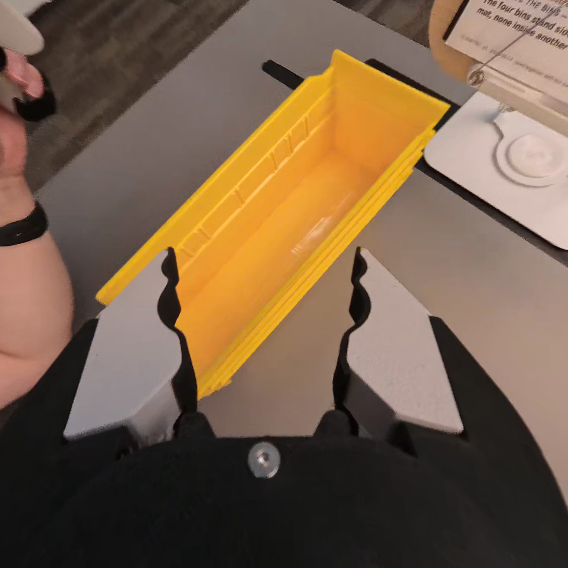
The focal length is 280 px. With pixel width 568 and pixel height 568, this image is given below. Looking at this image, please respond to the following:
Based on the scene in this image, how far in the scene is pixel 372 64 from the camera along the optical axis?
428 millimetres

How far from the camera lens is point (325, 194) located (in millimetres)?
321

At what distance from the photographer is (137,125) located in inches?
17.71

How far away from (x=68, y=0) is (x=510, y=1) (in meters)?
2.770

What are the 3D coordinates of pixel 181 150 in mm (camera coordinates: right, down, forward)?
(-171, -223, 431)

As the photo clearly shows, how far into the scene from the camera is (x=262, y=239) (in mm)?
319

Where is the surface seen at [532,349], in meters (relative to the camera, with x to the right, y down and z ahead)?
(0.275, 0.070, 0.331)

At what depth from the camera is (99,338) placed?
3.08 inches

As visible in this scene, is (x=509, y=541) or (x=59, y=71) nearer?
(x=509, y=541)

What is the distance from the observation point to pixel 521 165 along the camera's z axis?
36.1cm

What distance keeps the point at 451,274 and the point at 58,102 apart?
216.7cm

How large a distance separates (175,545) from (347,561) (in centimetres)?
2.5

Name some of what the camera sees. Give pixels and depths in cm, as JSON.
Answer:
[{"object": "grey table", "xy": [487, 289], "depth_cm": 34.7}, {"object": "nested yellow bins", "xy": [281, 224], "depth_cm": 32.1}]

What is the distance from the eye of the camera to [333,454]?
0.176ft

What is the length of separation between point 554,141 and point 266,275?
0.407 metres

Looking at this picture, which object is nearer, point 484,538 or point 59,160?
point 484,538

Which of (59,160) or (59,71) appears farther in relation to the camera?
(59,71)

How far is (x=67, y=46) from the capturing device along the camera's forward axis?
1.560m
